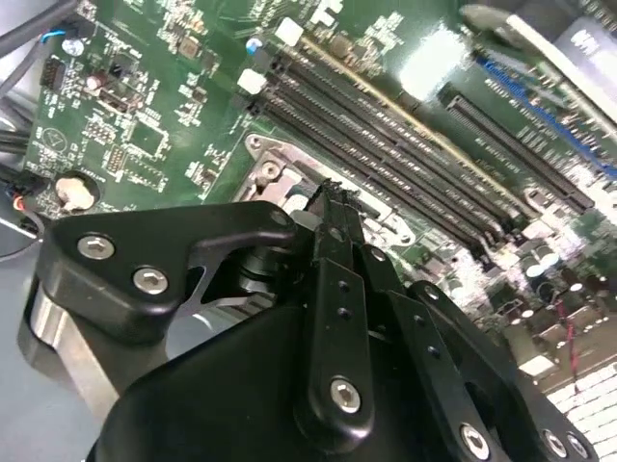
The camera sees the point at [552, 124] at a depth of 16.7 centimetres.
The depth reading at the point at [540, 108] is 16.0 centimetres.
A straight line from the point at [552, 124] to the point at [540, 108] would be 1.3 centimetres long.
